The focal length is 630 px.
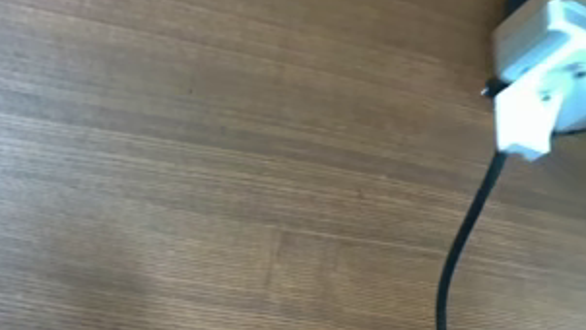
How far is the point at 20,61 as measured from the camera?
410 millimetres

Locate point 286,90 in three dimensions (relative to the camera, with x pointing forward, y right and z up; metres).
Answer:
(0.430, -0.003, 0.050)

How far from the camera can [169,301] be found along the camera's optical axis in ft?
1.255

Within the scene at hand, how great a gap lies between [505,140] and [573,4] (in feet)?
0.203

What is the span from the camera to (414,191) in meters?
0.424

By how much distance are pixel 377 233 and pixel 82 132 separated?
0.188 metres

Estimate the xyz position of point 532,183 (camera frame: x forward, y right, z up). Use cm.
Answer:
(43.9, 17.5, -1.4)

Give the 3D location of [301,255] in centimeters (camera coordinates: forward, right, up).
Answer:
(40.1, 0.7, -5.6)

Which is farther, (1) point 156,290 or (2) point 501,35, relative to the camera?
(1) point 156,290

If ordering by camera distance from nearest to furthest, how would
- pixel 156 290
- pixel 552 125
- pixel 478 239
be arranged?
pixel 552 125 → pixel 156 290 → pixel 478 239

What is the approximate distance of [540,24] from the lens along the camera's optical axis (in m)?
0.237

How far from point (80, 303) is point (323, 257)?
13.8 centimetres

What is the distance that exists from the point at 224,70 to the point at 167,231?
110 millimetres

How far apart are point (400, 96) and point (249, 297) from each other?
0.172 m

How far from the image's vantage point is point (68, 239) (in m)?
0.385

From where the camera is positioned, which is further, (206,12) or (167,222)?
(206,12)

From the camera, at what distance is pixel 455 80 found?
453 millimetres

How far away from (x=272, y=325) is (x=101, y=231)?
0.365 feet

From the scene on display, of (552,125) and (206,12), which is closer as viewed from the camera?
(552,125)

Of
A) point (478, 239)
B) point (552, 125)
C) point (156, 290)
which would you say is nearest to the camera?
point (552, 125)

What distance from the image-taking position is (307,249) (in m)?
0.402

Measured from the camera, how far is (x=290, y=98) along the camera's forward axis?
429 millimetres

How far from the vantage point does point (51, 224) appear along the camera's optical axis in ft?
1.266
